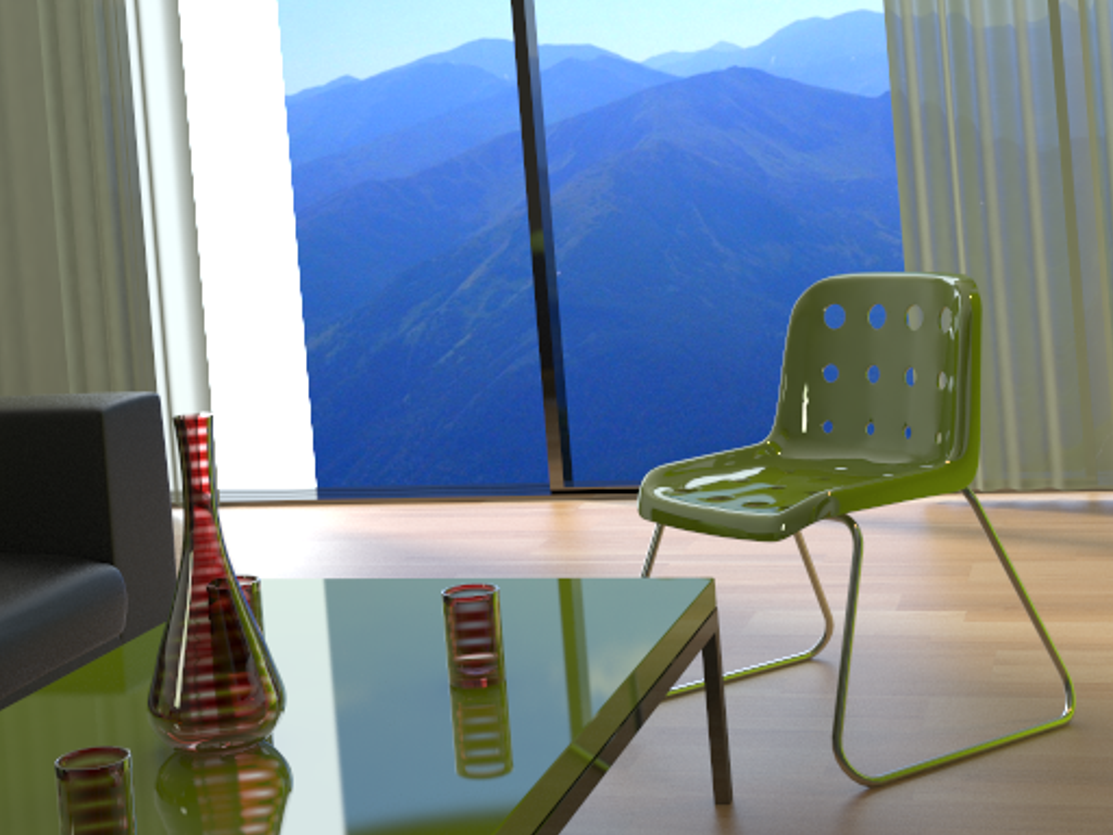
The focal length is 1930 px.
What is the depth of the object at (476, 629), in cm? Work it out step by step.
Opposite edges: (469, 583), (479, 688)
True size ≈ 13.8 cm
Size in the image = √((479 - 469)² + (688 - 583)²) = 105 px
Distance from the camera = focal length × true size / size in the image = 1930 × 13.8 / 105 = 253.7 cm
